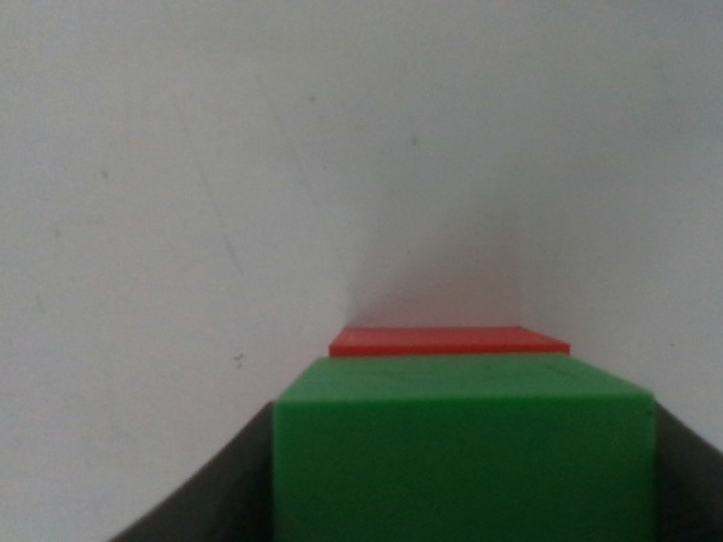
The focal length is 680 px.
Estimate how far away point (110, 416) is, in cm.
17.9
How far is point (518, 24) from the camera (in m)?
0.184
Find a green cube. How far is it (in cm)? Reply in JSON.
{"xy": [440, 449], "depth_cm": 8.6}
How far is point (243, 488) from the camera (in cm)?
8.6
